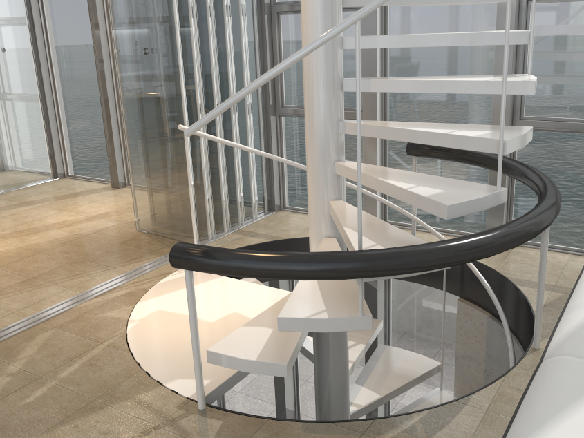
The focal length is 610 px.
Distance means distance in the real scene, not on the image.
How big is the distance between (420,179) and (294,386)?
11.4 ft

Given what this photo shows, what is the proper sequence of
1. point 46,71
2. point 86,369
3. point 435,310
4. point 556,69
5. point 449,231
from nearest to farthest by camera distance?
point 86,369
point 556,69
point 449,231
point 435,310
point 46,71

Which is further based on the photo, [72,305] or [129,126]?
[129,126]

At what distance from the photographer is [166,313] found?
332 cm

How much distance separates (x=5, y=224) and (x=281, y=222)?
2.23 metres

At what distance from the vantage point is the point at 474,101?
3.97 metres

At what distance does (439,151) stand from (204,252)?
2.13 m

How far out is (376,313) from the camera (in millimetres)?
4724

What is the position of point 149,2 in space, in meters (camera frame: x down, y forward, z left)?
(-1.40, 3.96, 0.92)

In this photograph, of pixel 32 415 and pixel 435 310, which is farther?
pixel 435 310

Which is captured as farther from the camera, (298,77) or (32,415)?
(298,77)

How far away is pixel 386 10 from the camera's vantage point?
4.12 metres

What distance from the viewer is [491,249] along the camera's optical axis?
87.6 inches

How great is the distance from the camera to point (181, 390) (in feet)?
8.59

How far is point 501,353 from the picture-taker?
365 cm

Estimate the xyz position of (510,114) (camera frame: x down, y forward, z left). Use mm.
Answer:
(-654, 3766, -1364)

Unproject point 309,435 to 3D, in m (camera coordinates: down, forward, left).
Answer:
(0.80, 2.29, -0.07)

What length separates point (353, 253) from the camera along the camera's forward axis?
2.12 meters

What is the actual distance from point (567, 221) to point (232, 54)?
2529 mm

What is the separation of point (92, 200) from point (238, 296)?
8.75 ft

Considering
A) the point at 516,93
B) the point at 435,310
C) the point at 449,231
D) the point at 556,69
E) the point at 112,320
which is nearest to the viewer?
the point at 516,93

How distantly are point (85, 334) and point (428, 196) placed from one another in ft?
6.14

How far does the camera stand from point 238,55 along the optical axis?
447 centimetres
